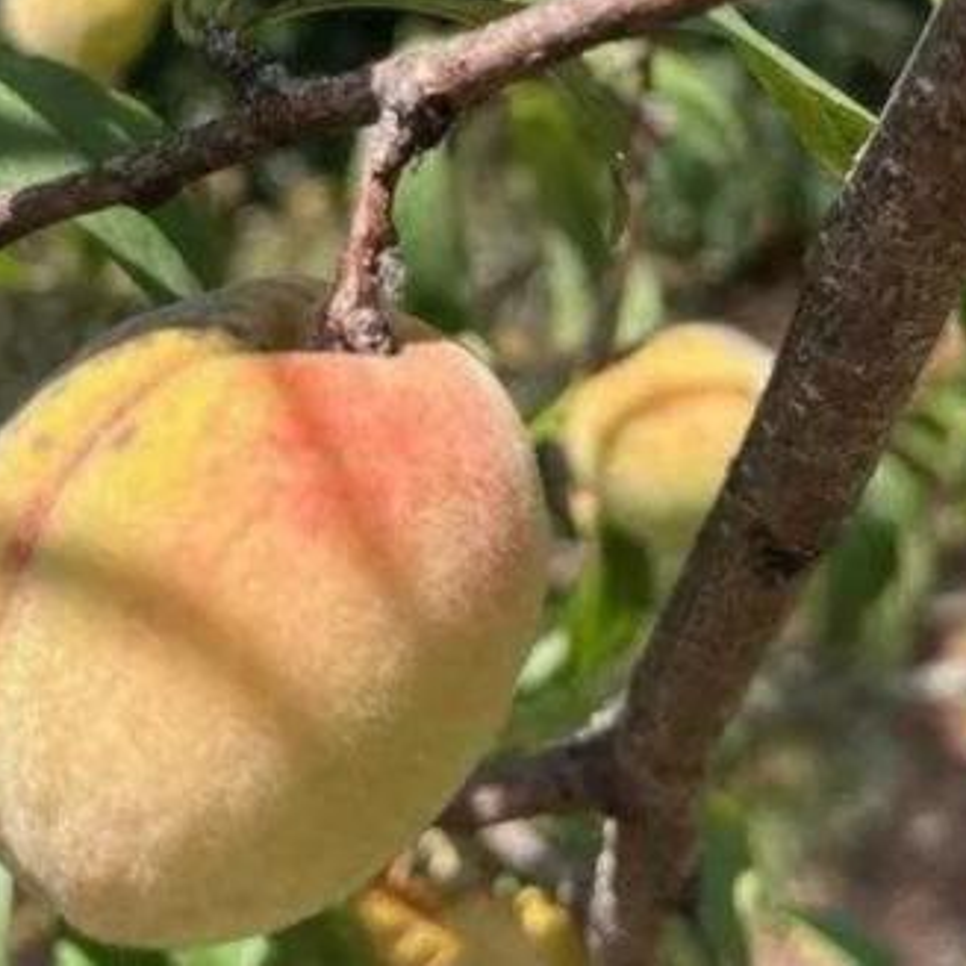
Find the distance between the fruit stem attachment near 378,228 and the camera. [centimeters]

42.0 cm

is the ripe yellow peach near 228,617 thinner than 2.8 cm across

no

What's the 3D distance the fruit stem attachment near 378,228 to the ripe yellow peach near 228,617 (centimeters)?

4.4 cm

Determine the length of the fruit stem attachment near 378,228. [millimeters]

27 mm

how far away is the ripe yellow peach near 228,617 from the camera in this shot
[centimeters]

40.1 cm

